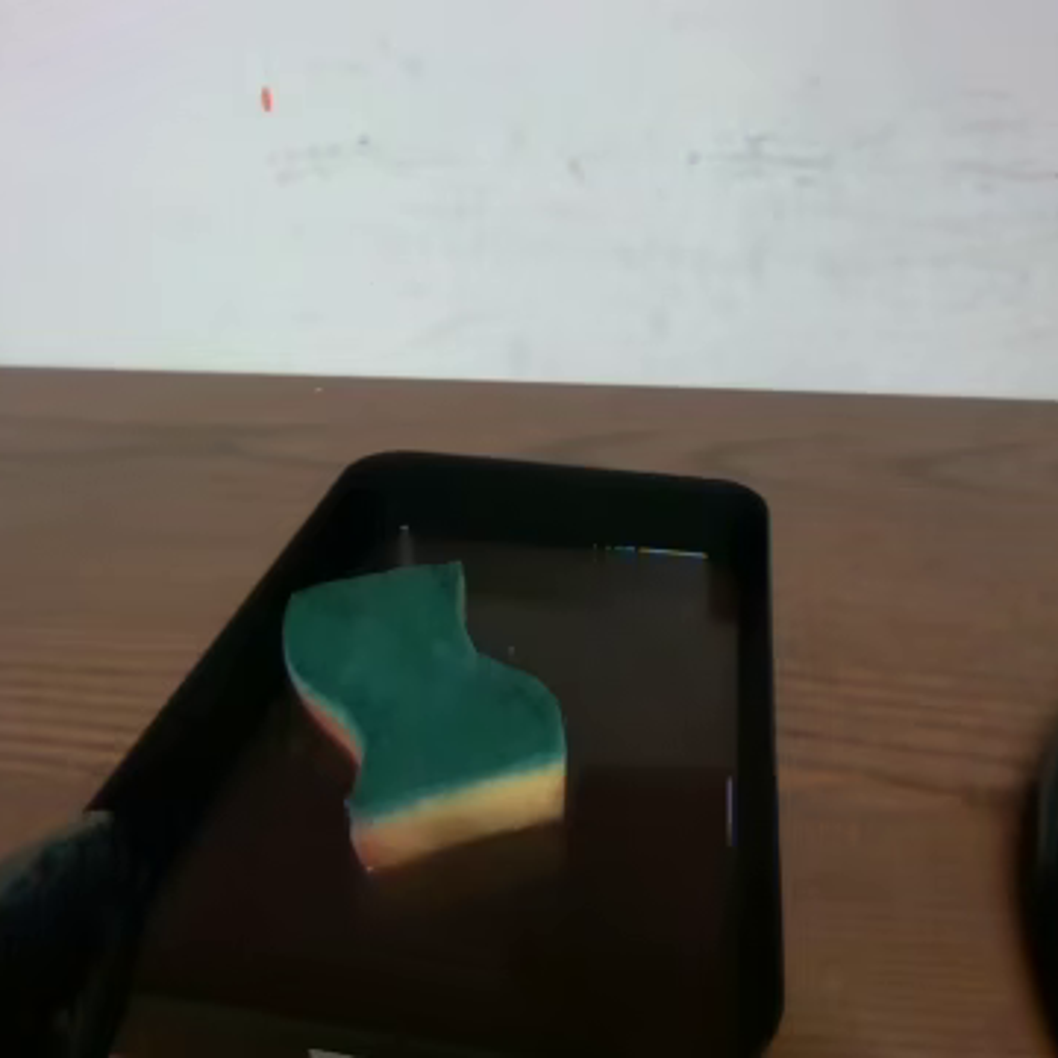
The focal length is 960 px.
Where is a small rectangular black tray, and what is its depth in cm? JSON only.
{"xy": [589, 944], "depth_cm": 26.8}
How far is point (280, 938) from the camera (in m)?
0.266
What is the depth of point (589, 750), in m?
0.332
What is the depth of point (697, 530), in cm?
42.4
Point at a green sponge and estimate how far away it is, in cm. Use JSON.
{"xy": [445, 721], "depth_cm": 30.5}
